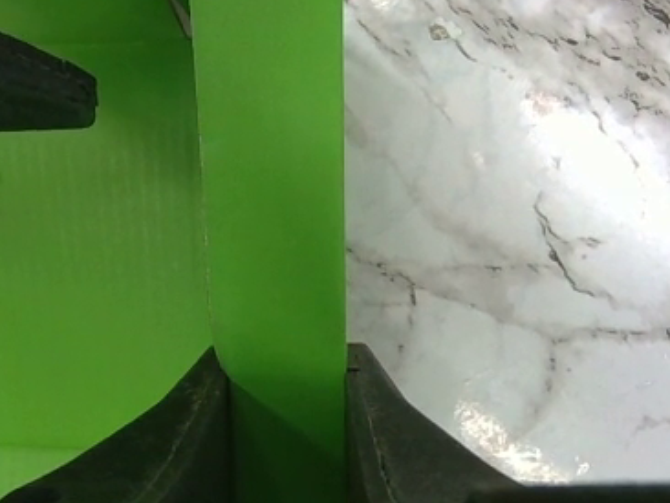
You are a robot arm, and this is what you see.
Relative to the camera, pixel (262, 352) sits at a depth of 12.0 cm.
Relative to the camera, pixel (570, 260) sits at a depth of 18.9 cm.
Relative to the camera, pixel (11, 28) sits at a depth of 18.7 cm.
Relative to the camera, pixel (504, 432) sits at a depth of 20.0 cm.
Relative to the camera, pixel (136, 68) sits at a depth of 18.6 cm.
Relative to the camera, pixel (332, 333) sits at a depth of 12.0 cm.
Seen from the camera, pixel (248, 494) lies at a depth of 12.6 cm.
